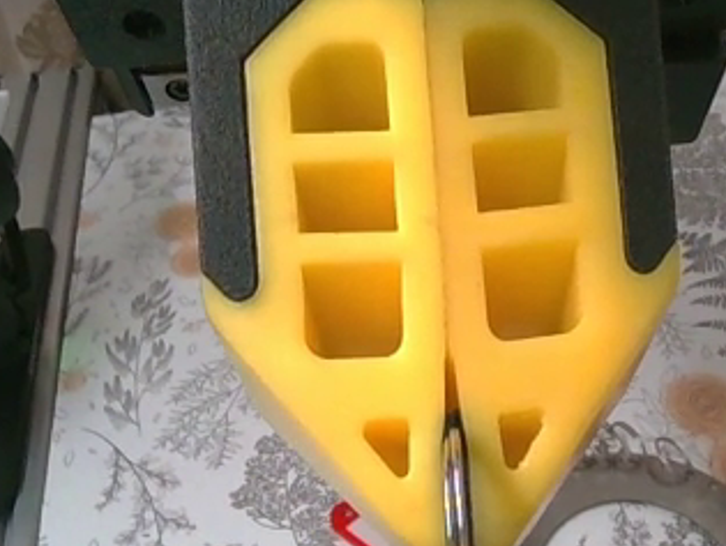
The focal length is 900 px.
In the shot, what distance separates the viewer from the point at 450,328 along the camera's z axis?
95 millimetres

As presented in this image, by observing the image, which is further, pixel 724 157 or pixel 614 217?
pixel 724 157

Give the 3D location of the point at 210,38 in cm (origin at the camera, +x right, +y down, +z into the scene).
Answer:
(-1.7, -2.6, 10.2)

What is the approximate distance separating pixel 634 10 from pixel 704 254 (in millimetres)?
456

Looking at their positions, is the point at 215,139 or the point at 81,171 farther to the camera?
the point at 81,171

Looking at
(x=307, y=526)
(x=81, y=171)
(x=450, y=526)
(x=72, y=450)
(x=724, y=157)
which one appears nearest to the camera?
(x=450, y=526)

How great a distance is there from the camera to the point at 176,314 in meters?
0.52

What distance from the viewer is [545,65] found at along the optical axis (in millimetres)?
101

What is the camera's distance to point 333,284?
0.10 meters

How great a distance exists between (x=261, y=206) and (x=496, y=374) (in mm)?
31

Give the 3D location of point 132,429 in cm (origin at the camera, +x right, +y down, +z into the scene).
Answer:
(-11.3, 7.8, 45.6)

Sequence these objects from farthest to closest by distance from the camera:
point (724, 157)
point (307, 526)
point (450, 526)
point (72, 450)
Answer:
point (724, 157) → point (72, 450) → point (307, 526) → point (450, 526)

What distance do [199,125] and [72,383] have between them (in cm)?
41.1

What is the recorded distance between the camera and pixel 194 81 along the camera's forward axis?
0.10 metres

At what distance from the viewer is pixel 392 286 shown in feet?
0.33

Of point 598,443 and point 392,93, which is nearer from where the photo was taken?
point 392,93

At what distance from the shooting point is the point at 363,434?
94 mm

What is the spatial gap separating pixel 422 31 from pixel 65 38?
0.69 meters

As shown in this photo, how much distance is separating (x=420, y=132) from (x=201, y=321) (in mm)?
427

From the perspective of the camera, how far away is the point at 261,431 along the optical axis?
1.472 feet

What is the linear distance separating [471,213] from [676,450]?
0.36 m

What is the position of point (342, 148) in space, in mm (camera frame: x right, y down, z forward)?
(-2, -13, 98)

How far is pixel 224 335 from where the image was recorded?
3.81 inches
